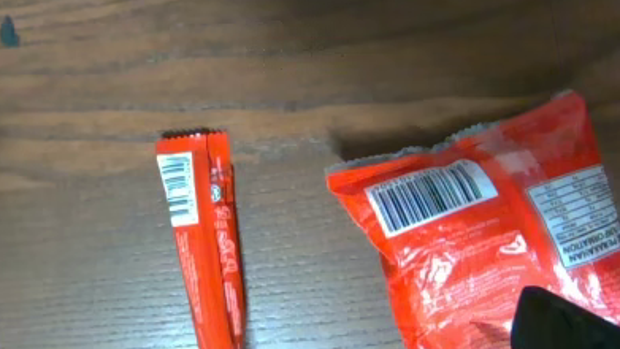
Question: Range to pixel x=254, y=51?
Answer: I'd estimate 9.3 inches.

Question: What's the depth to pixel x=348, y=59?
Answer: I'd estimate 9.3 inches.

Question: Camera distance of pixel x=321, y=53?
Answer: Pixel x=321, y=53 sits about 9.3 inches away.

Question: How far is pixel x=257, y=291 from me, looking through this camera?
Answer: The camera is 9.3 inches from pixel x=257, y=291.

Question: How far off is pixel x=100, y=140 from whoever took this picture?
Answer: I'd estimate 9.3 inches.

